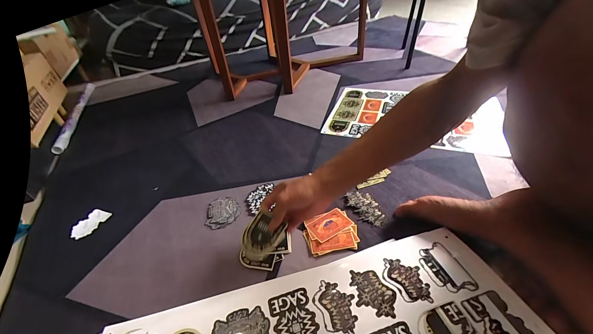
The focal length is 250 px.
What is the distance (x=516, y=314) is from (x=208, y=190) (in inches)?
22.73

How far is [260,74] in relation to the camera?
1099 millimetres

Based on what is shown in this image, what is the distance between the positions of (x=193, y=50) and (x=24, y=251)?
1185mm

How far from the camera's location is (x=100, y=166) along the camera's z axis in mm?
688

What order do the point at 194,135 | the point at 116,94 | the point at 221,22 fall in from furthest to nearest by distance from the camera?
1. the point at 221,22
2. the point at 116,94
3. the point at 194,135

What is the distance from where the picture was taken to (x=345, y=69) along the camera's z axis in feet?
3.55

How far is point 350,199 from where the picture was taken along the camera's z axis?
0.53m

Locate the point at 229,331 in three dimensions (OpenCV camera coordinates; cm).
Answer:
(-8.9, 21.9, 33.7)

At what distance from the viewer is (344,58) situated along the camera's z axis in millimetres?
1194

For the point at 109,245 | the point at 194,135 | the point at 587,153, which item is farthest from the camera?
the point at 194,135

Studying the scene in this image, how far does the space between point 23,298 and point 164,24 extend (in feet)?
3.94

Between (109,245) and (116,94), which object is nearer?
(109,245)

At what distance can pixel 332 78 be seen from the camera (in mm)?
1029

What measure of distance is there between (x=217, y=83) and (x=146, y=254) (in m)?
0.70

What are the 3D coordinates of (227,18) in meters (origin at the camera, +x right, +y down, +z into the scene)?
(-0.373, -0.795, 1.360)

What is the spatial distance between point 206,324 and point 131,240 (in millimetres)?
272

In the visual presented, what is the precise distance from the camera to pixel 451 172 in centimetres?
57.2

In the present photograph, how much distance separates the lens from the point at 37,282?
446mm

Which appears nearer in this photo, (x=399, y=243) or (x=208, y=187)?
(x=399, y=243)

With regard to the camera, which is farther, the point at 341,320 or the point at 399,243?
the point at 399,243

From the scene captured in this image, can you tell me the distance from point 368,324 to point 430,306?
0.09 meters

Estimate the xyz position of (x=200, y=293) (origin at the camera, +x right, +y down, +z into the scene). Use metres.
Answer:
(-0.154, 0.202, 0.404)

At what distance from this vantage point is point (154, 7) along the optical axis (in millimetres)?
1126
